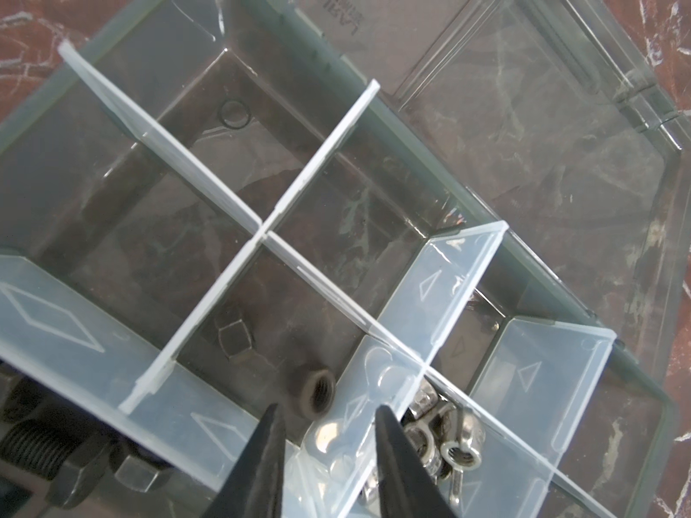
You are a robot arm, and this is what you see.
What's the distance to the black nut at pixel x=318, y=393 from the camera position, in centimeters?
Depth: 14.8 centimeters.
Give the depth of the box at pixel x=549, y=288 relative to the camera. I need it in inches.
The box at pixel x=549, y=288 sits about 5.6 inches away.
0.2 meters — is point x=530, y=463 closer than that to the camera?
Yes.
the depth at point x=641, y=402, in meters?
Roughly 0.170 meters from the viewpoint.
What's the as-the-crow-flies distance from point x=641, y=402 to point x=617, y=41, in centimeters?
It's about 23.3 centimeters.
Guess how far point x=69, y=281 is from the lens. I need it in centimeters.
Roughly 11.7 centimeters.
